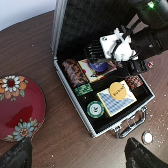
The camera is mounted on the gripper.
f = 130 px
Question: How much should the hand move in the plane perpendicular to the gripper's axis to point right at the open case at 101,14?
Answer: Right by 4.9 centimeters and up by 10.2 centimeters

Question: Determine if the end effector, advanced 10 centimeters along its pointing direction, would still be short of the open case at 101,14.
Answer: Yes

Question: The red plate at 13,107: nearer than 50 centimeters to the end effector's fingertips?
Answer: Yes

